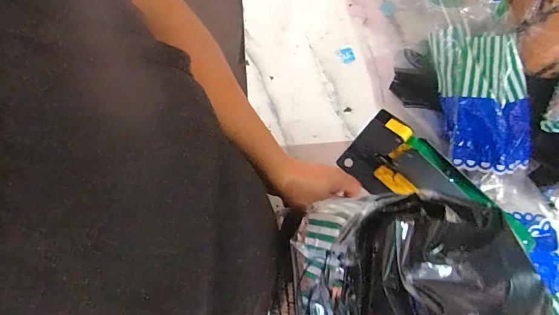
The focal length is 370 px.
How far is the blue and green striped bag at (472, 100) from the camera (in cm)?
48.1
